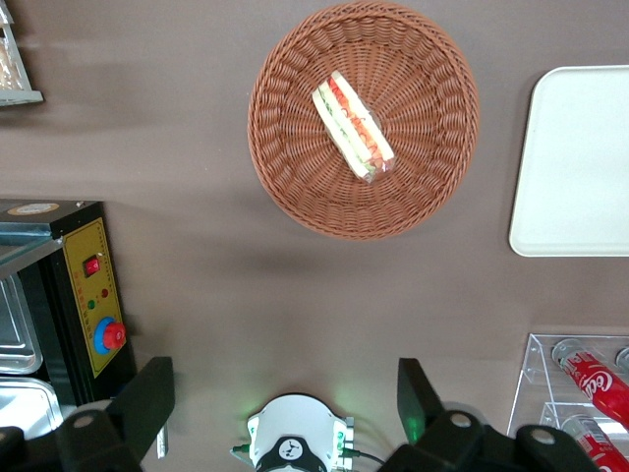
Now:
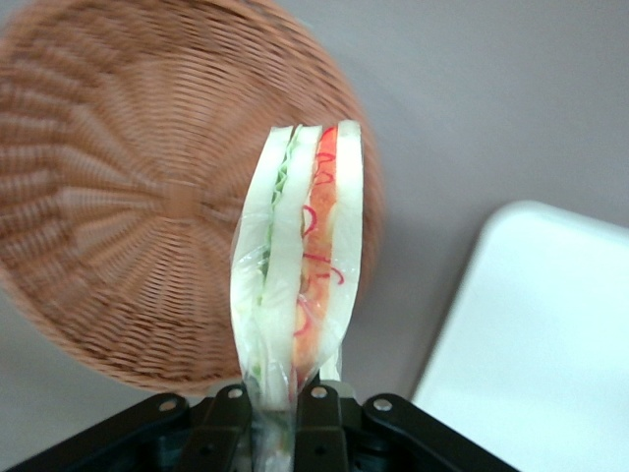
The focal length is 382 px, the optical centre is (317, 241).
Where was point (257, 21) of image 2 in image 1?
[395, 17]
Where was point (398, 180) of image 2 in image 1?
[475, 80]
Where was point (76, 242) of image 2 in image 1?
[300, 175]
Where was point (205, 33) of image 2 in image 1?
[358, 32]
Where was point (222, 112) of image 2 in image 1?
[370, 73]
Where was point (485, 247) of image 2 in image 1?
[535, 103]
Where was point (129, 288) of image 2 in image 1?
[335, 193]
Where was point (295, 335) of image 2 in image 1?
moved
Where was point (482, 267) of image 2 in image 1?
[536, 115]
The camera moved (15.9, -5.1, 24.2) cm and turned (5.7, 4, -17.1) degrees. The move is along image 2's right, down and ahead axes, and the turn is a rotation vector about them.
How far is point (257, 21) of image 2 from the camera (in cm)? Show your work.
In image 1: (395, 17)
Lens distortion: small
Without the rotation = (395, 17) rotated by (-5.7, -4, 17.1) degrees = (418, 94)
Parallax in x = 418 - 257 = 161 px
Pixels from centre = 418 - 317 = 101 px
Depth = (focal length * move right - pixels from centre * move ahead) / parallax = (382 * 15.9 - 101 * 24.2) / 161 = (6073.8 - 2444.2) / 161 = 3629.6 / 161 = 22.5 cm
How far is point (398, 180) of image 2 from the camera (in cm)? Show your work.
In image 1: (475, 80)
Lens distortion: small
Without the rotation = (475, 80) rotated by (-5.7, -4, 17.1) degrees = (473, 172)
Parallax in x = 473 - 398 = 75 px
Pixels from centre = 473 - 317 = 156 px
Depth = (focal length * move right - pixels from centre * move ahead) / parallax = (382 * 15.9 - 156 * 24.2) / 75 = (6073.8 - 3775.2) / 75 = 2298.6 / 75 = 30.6 cm
